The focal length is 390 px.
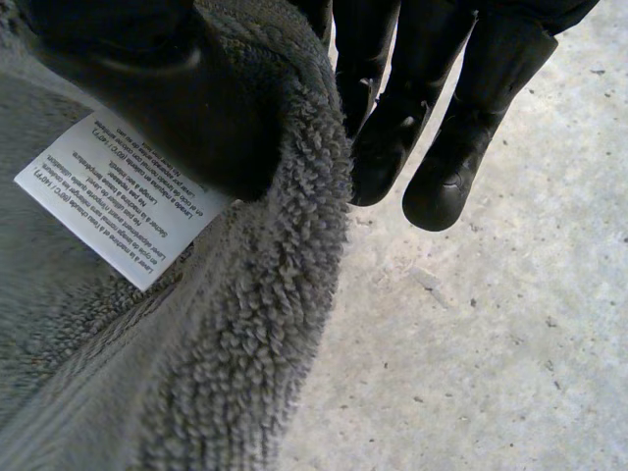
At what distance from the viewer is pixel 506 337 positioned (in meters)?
0.50

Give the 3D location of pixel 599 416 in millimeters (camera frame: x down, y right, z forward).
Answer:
(229, 359, 477)

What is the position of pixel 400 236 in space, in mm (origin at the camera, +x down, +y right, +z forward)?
(6, 125, 538)

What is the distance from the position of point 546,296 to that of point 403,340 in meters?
0.20

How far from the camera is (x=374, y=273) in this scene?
1.731 ft

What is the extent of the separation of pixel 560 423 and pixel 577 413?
0.082ft

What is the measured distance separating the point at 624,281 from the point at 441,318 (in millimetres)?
254

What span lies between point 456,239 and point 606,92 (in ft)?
1.10

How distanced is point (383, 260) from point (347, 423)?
21.3cm

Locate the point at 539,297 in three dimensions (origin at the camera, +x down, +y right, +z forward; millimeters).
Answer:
(88, 306, 514)

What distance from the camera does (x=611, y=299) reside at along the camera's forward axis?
510 mm

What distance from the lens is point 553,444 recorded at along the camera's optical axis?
18.53 inches

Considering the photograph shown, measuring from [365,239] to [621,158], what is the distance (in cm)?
39.3

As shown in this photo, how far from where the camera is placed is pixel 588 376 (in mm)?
489

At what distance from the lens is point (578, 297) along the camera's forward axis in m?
0.51

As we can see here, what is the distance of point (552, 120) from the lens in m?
0.57

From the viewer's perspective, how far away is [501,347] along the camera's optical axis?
1.641 ft

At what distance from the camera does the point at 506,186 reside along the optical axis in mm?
550
